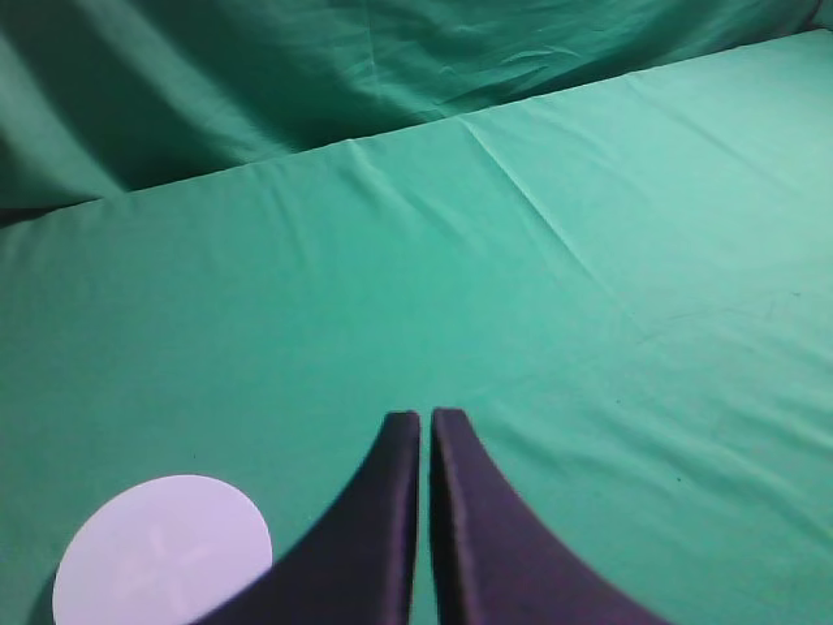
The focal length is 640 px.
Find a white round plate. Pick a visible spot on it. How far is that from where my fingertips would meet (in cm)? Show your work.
Where the fingertips would meet: at (429, 459), depth ≈ 12.0 cm
White round plate: at (172, 547), depth ≈ 38.7 cm
Ahead = object depth - fingertip depth = 38.7 - 12.0 = 26.7 cm
Right of the fingertips ≈ -14.9 cm
Down from the fingertips ≈ 12.2 cm
Total distance = √(ahead² + right² + down²) = √(26.7² + (-14.9)² + 12.2²) = 32.9 cm
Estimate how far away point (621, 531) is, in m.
0.389
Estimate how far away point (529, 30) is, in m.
0.752
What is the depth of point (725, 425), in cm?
43.7
